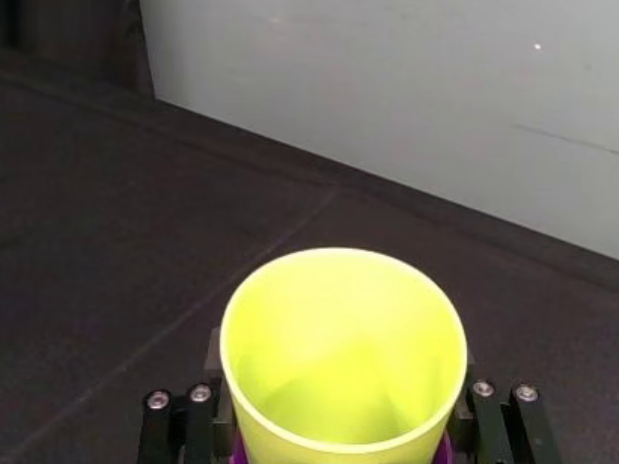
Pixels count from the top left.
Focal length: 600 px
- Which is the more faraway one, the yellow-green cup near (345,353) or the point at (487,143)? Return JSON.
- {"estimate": "point at (487,143)"}
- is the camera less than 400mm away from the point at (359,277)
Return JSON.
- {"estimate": true}
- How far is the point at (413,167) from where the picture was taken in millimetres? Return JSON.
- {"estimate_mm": 770}
